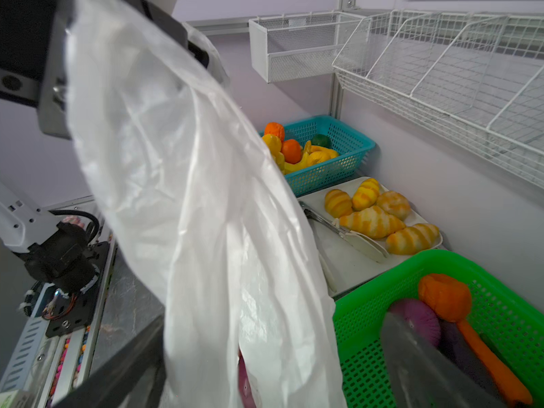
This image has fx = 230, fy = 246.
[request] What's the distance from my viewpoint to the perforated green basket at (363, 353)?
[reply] Approx. 37.4 centimeters
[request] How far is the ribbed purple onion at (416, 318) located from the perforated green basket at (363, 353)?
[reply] Approx. 9.8 centimeters
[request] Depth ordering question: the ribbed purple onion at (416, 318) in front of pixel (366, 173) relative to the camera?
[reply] Yes
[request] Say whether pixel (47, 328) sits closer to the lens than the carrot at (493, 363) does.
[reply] No
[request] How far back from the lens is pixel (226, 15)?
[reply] Approx. 55.8 centimeters
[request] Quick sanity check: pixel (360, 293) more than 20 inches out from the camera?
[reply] No
